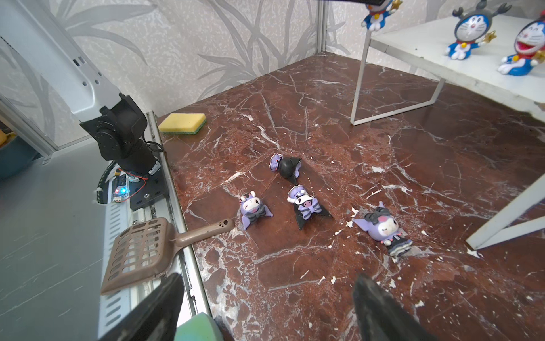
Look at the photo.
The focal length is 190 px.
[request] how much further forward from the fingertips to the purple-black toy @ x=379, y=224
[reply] Approximately 131mm
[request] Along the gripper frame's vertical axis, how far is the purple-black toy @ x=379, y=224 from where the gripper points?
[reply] Down: 81mm
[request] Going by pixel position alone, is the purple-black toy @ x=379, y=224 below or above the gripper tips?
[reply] Above
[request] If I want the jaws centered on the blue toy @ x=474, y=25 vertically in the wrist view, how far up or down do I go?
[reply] Up: 127mm
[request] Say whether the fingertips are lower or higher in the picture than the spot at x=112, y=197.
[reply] Lower
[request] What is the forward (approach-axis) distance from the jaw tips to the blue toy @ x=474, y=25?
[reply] Approximately 188mm
